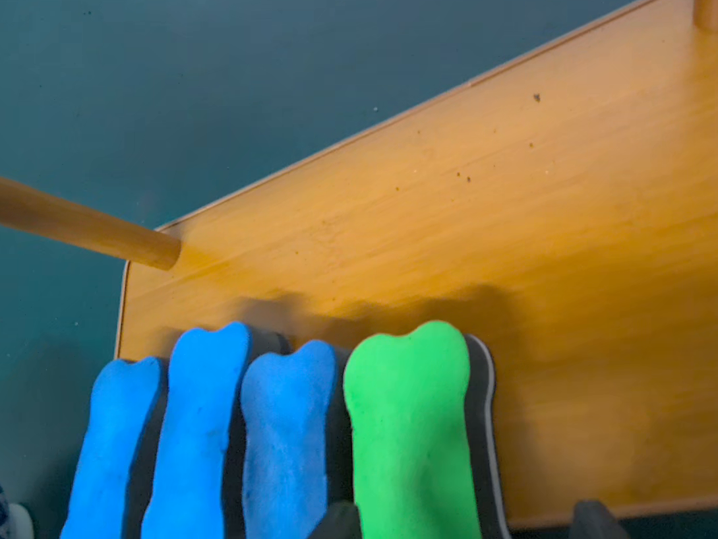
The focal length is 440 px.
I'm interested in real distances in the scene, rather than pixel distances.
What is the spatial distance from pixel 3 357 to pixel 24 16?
31.7 centimetres

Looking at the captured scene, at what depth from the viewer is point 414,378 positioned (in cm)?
11.1

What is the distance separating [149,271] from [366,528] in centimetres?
18.0

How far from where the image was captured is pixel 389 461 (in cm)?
10.7

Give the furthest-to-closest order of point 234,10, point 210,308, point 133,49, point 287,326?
point 133,49 → point 234,10 → point 210,308 → point 287,326

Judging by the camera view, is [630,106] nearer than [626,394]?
No

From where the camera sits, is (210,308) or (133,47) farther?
(133,47)

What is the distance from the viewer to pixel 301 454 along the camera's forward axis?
127mm

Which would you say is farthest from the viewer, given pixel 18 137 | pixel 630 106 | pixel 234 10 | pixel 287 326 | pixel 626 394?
pixel 18 137

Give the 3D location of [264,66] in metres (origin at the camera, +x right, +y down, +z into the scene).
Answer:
(-0.046, -0.099, 0.250)

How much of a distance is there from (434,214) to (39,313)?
0.836 feet

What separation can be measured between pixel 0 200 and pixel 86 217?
0.98 inches

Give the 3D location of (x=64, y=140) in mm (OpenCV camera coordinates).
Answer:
(-193, -81, 351)

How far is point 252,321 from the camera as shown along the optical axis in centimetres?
19.3

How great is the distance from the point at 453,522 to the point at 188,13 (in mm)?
321

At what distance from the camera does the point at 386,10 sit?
8.34 inches

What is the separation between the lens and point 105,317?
26.1 cm

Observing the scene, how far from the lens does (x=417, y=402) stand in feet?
0.355

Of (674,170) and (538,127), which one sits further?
(538,127)

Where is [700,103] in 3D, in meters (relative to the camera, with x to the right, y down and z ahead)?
(0.102, -0.047, 0.117)

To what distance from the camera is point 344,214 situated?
18.3cm

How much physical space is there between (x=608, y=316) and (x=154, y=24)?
338 mm

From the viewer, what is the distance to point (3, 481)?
26.7 centimetres
